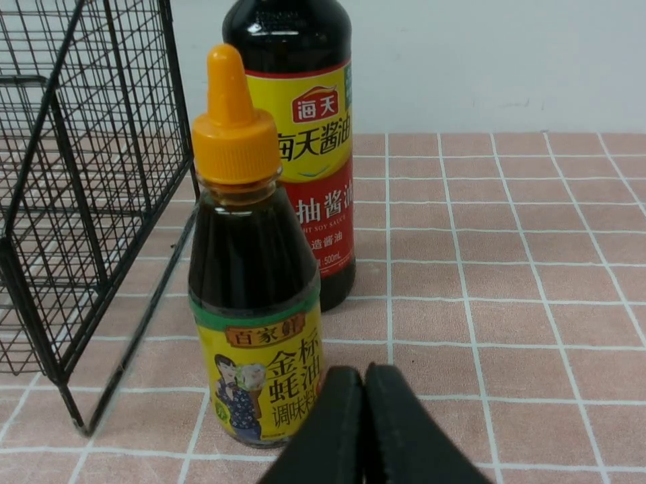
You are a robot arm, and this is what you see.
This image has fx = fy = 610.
Which object has the greater depth, the spot at (494, 311) or the spot at (406, 407)? the spot at (494, 311)
How big is the depth gap between the spot at (412, 63) and the spot at (443, 211)? 74 mm
Does the spot at (474, 60) fall at a range of less than 1000 mm from the camera? True or false? true
